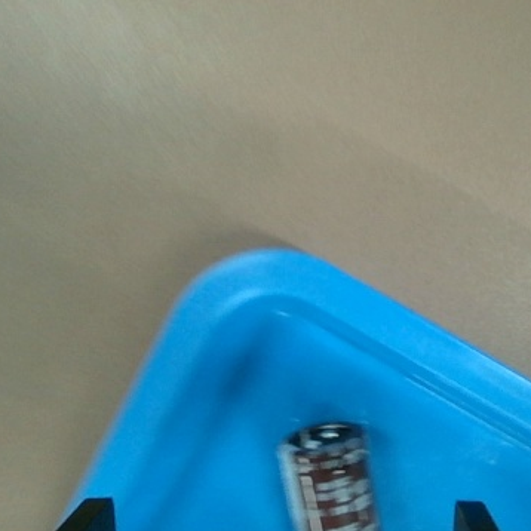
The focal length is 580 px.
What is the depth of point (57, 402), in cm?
22.2
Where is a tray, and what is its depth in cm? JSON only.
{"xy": [227, 353], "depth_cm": 19.9}
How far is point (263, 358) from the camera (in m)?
0.208
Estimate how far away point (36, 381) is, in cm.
22.1
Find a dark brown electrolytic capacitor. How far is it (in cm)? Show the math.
Location: (331, 499)
Edge pixels: (289, 508), (373, 495)
Apparent span = sqrt((373 - 289)^2 + (508 - 495)^2) = 85 px
Real span ≈ 2.8 cm
Distance = focal length * real span / apparent span = 580 * 2.8 / 85 = 19.1 cm
